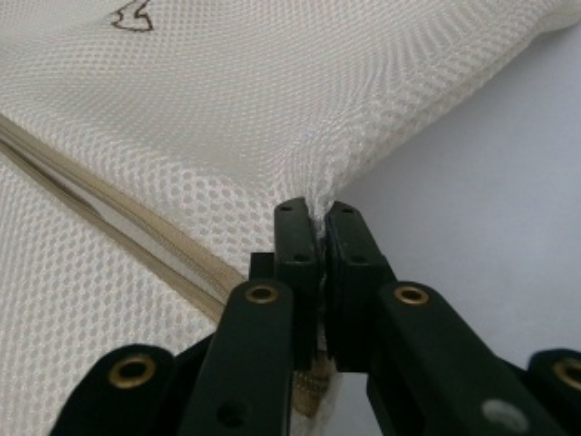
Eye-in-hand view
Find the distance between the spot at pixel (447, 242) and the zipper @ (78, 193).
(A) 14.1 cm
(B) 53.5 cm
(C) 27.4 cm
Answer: A
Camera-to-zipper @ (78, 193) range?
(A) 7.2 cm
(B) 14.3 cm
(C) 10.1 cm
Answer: B
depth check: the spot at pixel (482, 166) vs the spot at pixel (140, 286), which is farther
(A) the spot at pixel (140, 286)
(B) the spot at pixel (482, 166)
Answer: B
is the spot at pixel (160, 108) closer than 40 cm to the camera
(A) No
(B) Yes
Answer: B
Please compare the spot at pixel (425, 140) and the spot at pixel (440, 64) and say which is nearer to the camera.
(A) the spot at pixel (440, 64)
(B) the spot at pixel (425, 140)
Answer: A
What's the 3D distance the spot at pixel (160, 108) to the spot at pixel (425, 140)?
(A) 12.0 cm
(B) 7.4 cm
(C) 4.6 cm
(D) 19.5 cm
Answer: A
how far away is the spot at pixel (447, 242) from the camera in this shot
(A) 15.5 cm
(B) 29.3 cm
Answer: A
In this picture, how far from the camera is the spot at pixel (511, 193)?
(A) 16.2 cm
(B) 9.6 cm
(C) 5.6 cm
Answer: A
